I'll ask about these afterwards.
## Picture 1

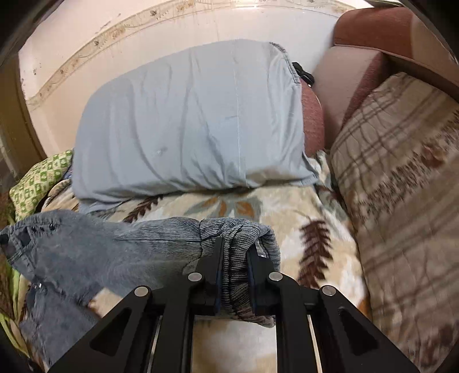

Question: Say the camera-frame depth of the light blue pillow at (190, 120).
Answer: I'd say 0.300 metres.

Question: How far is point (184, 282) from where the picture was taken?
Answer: The depth is 0.071 metres.

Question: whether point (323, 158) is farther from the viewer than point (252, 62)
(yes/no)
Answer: Yes.

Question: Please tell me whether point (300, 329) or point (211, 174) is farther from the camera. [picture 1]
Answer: point (211, 174)

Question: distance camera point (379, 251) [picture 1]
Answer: Approximately 0.179 metres.

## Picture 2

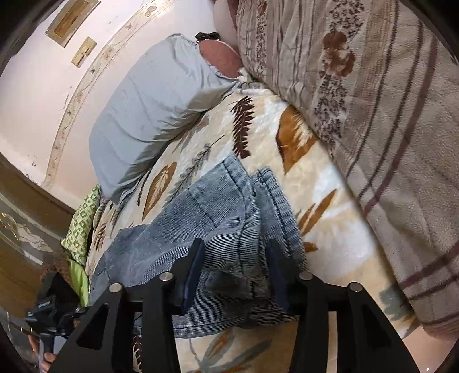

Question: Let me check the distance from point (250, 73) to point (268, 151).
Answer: approx 0.334 metres

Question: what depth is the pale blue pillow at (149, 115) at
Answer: Looks like 0.457 metres.

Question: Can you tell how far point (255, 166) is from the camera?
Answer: 0.237 metres.

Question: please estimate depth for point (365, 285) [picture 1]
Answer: About 0.184 metres from the camera.

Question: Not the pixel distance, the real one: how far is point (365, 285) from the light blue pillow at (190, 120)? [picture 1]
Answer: 0.408 metres or so.

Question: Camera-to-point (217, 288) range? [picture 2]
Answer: About 0.154 metres from the camera.

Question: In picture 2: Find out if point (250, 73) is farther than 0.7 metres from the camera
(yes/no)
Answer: No.

